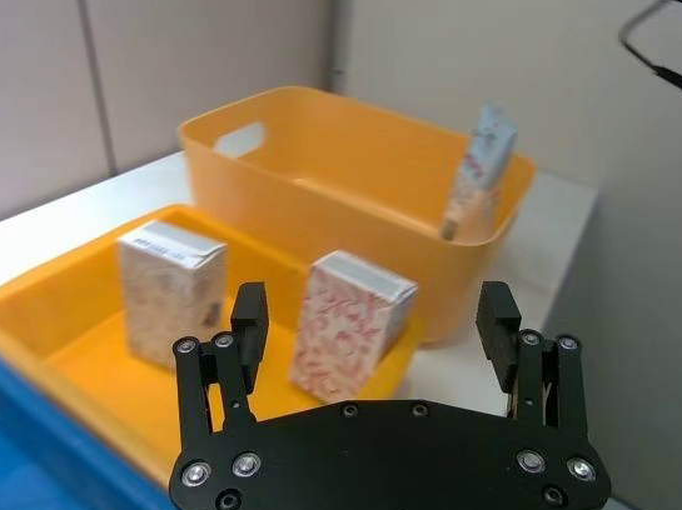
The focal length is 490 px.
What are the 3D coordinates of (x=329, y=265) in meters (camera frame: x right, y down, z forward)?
(-0.007, 0.006, 0.308)

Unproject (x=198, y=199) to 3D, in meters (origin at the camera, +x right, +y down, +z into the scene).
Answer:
(-0.122, -0.048, 0.426)

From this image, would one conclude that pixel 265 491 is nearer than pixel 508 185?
Yes

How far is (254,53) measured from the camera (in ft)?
2.170

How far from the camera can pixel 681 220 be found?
0.585 m

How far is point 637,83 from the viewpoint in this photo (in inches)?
20.98

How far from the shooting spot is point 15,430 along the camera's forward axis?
0.276m

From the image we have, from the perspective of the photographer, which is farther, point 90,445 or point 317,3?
point 317,3

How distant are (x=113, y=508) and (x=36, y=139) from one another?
370mm

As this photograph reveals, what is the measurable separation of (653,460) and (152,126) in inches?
34.64

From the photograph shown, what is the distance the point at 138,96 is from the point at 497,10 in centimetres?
43.1

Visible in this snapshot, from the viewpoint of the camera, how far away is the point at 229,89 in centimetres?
65.3

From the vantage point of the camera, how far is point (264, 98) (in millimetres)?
510

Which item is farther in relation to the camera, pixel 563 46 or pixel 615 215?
pixel 615 215

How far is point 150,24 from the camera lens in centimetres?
51.3

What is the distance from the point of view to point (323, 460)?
116 millimetres

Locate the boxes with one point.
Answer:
(348,338)

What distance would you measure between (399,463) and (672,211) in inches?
24.46
